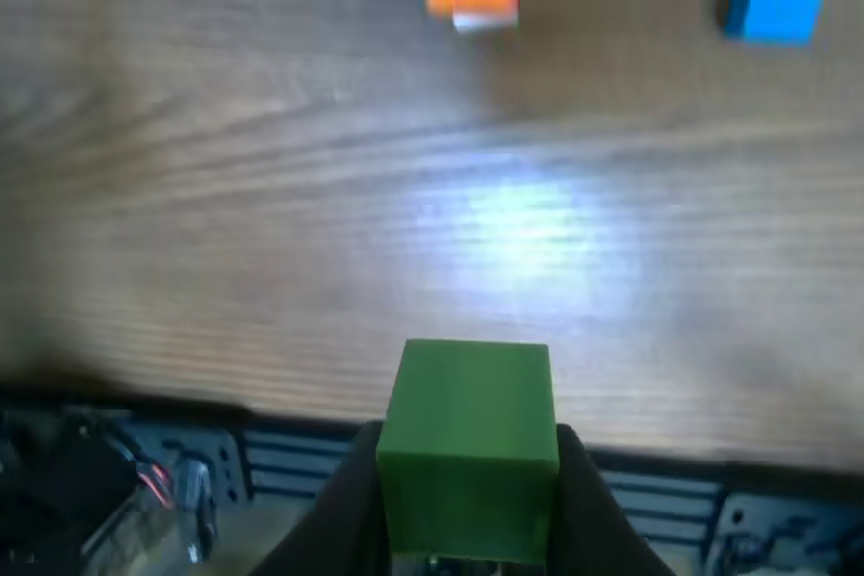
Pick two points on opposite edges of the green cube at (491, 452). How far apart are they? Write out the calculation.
True size: about 2.6 cm
Opposite edges: (378, 447), (557, 455)
Size in pixels = sqrt((557 - 378)^2 + (455 - 447)^2) = 179 px
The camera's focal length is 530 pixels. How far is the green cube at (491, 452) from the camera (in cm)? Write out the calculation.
Distance from the camera = focal length * true size / size in pixels = 530 * 2.6 / 179 = 7.7 cm
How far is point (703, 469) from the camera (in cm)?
33.0
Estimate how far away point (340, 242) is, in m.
0.30
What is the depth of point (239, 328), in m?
0.33
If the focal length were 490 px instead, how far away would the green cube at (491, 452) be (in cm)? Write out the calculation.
Distance from the camera = focal length * true size / size in pixels = 490 * 2.6 / 179 = 7.1 cm
